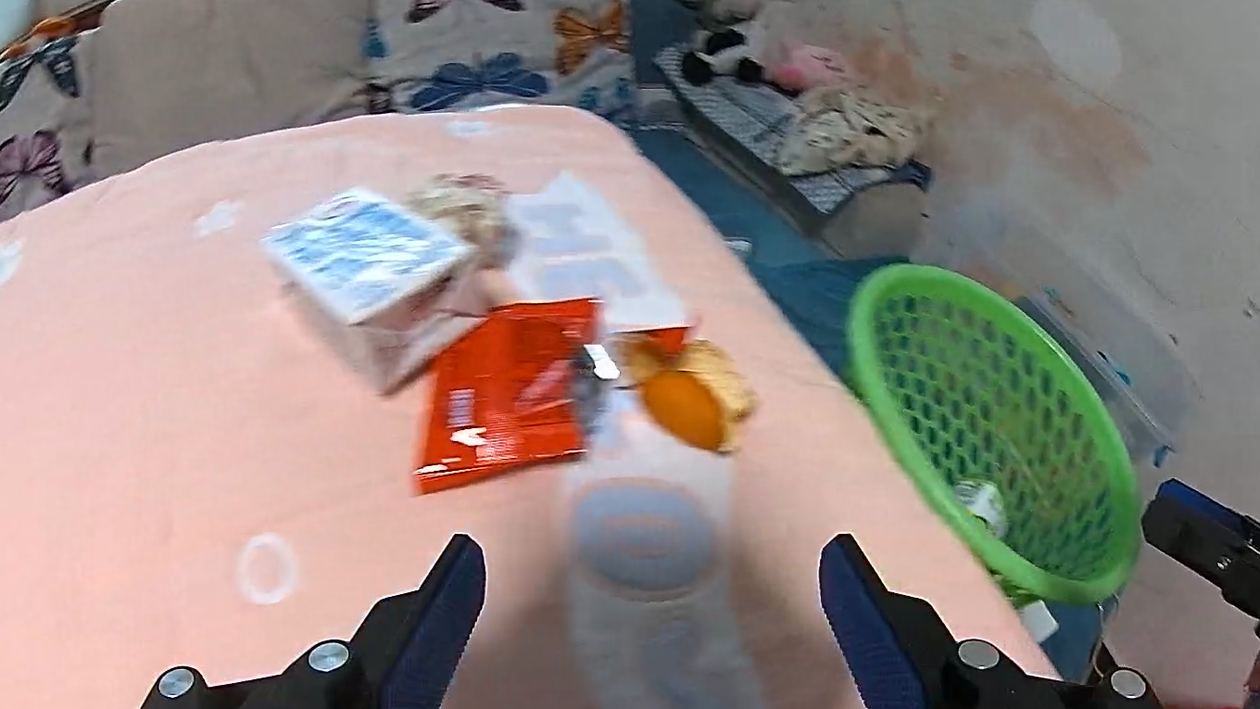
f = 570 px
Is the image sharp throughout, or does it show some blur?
It shows some blur.
How much is the width of the red wrapper at pixel (511, 404)?
Approximately 2.9 inches
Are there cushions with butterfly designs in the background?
Yes, there are.
The blue-and-white carton at pixel (368, 284) or the item at pixel (463, 206), which one's closer?
The blue-and-white carton
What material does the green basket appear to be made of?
The green basket appears to be made of plastic.
